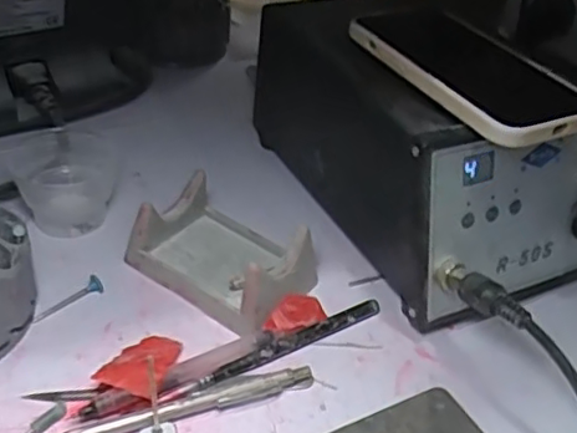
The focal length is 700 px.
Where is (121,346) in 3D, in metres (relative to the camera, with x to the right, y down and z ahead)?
(-0.089, 0.069, 0.369)

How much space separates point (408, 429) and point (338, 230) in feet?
0.491

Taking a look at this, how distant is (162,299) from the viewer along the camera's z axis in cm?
39.8

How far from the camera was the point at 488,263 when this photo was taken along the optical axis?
0.391 meters

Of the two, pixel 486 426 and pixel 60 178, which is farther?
pixel 60 178

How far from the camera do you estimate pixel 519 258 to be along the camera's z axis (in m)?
0.404

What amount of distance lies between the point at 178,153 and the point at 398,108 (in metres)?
0.200

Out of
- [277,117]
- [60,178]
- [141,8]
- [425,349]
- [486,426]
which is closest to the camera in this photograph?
[486,426]

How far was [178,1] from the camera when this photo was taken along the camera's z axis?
0.587 m

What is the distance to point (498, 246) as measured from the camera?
0.392 m

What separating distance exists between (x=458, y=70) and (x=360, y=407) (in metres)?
0.234

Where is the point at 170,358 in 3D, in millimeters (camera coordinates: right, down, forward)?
(-60, 72, 353)

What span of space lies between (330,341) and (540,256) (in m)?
0.137

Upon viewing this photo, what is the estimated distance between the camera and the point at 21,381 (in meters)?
0.345

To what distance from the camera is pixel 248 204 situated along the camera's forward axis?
48.6cm

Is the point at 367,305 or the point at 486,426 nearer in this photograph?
the point at 486,426

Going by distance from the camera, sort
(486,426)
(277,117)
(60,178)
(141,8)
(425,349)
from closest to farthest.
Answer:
(486,426) < (425,349) < (60,178) < (277,117) < (141,8)

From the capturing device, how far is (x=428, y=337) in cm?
39.4

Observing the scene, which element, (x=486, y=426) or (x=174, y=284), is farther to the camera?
(x=174, y=284)

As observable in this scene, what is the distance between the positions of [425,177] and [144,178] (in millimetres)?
215

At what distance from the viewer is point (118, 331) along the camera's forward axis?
0.377 m

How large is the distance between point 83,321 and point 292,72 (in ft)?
0.663

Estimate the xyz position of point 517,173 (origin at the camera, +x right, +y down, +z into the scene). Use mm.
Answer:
(125, -23, 382)
